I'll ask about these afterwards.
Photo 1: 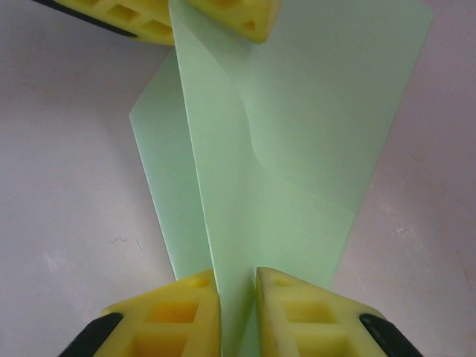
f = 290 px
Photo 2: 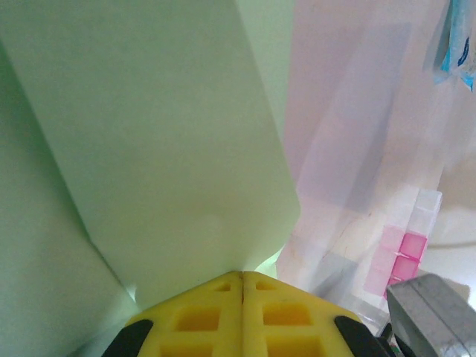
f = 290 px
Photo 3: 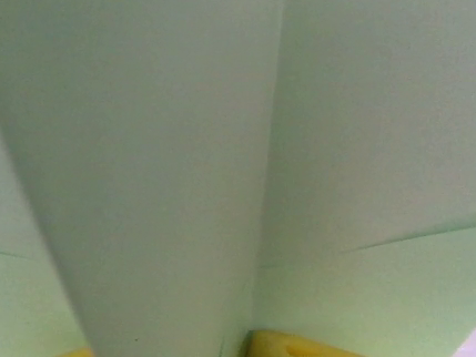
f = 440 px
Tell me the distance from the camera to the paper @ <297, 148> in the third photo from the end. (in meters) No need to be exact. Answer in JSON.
{"result_m": 0.11}
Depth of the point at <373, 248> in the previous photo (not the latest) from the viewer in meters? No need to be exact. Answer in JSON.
{"result_m": 0.24}
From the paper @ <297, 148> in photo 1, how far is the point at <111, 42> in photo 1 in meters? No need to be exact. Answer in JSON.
{"result_m": 0.10}
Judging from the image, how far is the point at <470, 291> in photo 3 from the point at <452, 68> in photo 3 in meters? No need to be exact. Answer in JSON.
{"result_m": 0.04}
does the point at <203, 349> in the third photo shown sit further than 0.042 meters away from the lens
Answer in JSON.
{"result": true}
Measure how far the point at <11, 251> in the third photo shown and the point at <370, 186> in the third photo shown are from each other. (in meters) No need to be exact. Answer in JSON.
{"result_m": 0.07}
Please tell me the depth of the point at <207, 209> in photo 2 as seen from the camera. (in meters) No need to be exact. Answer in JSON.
{"result_m": 0.08}
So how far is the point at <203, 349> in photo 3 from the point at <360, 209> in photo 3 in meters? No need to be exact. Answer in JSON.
{"result_m": 0.04}
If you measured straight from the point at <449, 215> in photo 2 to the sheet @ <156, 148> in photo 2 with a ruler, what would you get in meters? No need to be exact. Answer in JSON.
{"result_m": 0.68}
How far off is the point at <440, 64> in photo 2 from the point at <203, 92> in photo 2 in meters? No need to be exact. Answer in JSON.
{"result_m": 0.29}
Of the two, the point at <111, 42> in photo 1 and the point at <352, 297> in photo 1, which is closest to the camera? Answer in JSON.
{"result": "point at <352, 297> in photo 1"}
